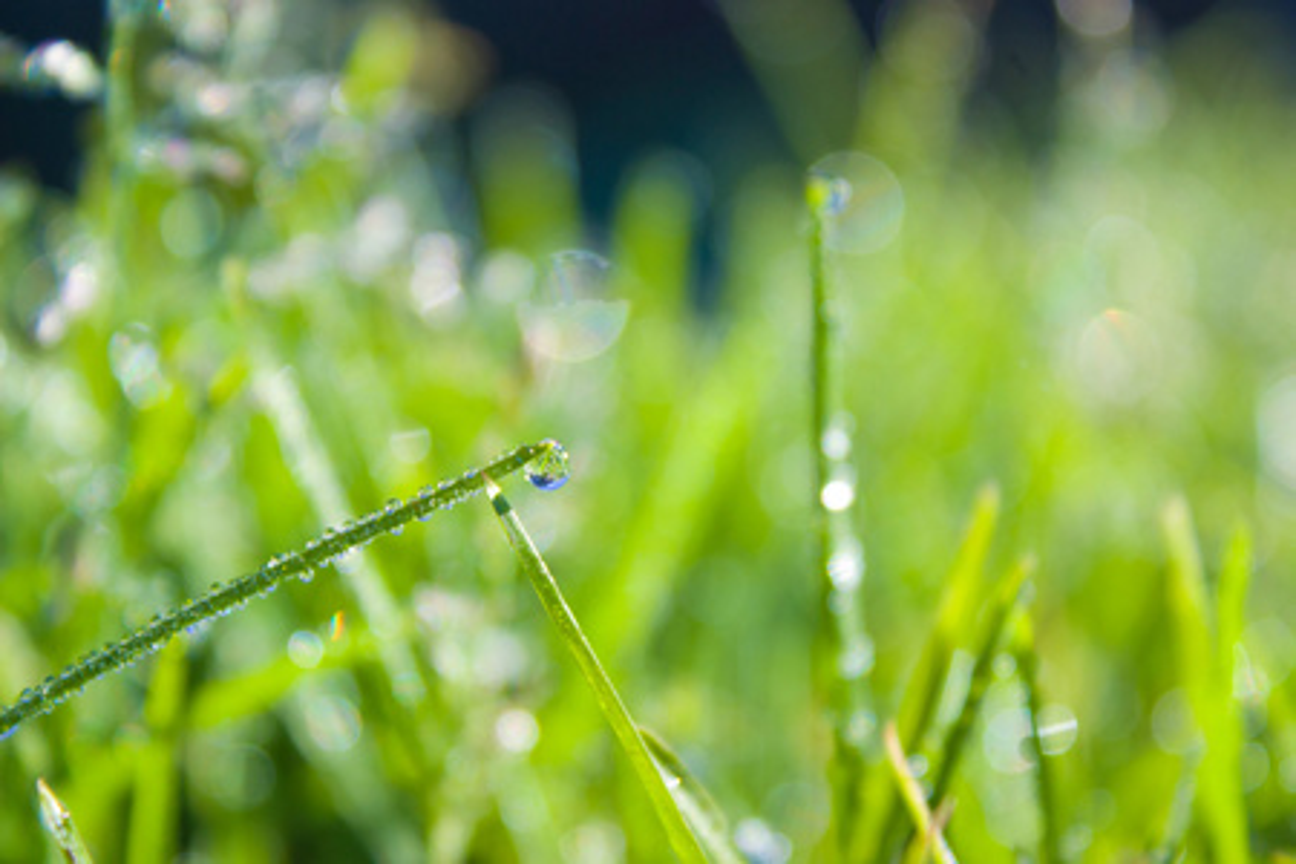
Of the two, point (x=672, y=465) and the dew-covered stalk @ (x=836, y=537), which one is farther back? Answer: point (x=672, y=465)
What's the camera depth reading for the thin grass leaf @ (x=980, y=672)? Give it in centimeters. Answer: 12.3
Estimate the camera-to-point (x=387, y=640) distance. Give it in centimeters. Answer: 13.6
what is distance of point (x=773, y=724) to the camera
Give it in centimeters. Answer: 16.4
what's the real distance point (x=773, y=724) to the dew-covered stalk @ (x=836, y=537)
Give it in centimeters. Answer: 3.5
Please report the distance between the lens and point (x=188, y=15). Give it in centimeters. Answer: 16.2
